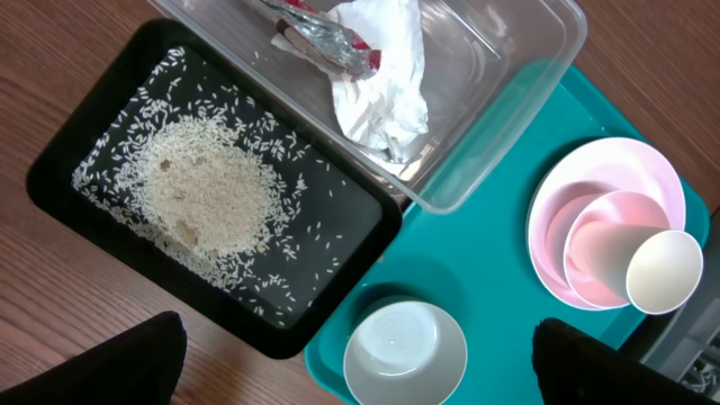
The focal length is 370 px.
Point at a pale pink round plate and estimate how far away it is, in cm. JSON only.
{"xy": [615, 163], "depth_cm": 38.7}
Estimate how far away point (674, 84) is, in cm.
39.9
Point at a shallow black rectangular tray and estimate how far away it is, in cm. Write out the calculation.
Pixel: (163, 34)
Edges: (86, 97), (342, 298)
Span in the image = √((342 - 86)² + (298 - 97)²) = 325 px
Real span ≈ 29.0 cm
Depth = focal length · real span / span in the image = 370 · 29.0 / 325 = 33.0 cm
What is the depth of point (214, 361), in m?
0.37
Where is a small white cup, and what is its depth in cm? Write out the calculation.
Pixel: (406, 350)
Edges: (345, 352), (467, 352)
Span in the image = 467 - 345 = 122 px
Real span ≈ 11.9 cm
Depth = focal length · real span / span in the image = 370 · 11.9 / 122 = 36.1 cm
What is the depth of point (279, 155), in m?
0.35
